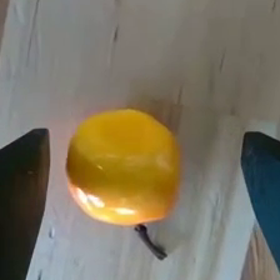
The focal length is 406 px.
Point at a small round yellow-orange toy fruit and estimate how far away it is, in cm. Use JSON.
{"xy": [123, 168], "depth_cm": 9.9}
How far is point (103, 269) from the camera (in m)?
0.13
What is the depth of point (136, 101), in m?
0.12
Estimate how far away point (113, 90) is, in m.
0.12
